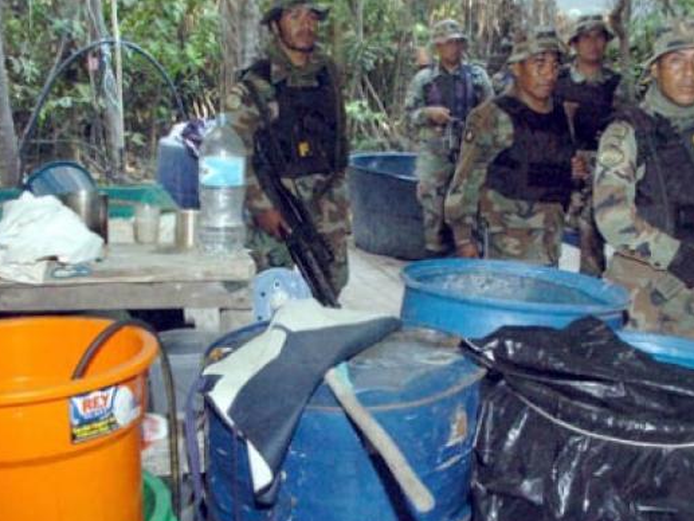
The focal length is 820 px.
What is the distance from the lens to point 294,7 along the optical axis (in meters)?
4.15

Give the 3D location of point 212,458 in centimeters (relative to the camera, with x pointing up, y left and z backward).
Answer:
(-48, 33, -202)

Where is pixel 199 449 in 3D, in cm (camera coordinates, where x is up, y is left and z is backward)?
(-52, 40, -227)

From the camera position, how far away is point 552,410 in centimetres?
205

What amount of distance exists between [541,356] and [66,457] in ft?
3.76

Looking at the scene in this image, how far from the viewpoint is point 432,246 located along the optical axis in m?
6.47

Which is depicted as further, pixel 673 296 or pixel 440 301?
pixel 673 296

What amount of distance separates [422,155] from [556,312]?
164 inches

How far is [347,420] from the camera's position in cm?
182

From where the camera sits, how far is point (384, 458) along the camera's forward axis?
5.59 feet

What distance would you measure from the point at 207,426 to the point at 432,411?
0.56m

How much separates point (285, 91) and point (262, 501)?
2.81 meters

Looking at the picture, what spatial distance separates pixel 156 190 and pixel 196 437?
2618mm

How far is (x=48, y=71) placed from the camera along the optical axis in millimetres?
9328

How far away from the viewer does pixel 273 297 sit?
2.85 m

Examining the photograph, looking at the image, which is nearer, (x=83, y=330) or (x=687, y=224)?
(x=83, y=330)

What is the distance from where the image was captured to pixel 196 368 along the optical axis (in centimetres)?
271

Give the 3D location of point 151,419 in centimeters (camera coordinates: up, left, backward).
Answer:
(-46, 57, -242)

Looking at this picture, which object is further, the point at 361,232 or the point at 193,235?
the point at 361,232

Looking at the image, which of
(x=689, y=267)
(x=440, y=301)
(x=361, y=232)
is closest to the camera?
(x=440, y=301)

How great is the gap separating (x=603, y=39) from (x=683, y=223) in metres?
2.32

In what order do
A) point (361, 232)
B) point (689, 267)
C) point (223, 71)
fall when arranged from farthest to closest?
point (223, 71) → point (361, 232) → point (689, 267)

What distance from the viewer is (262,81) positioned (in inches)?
167
